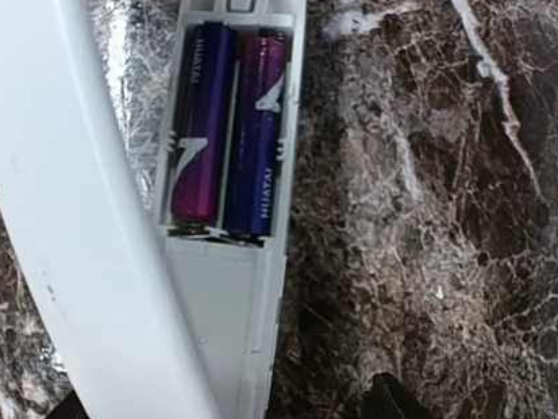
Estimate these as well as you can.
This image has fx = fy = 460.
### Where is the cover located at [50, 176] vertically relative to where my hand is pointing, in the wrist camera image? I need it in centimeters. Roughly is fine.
up 6 cm

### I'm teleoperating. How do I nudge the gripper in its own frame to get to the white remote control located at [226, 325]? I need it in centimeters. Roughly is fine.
left 0 cm, then up 2 cm, then forward 1 cm

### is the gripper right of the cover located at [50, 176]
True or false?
true

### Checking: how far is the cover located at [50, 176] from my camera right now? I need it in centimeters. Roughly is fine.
approx. 6 cm

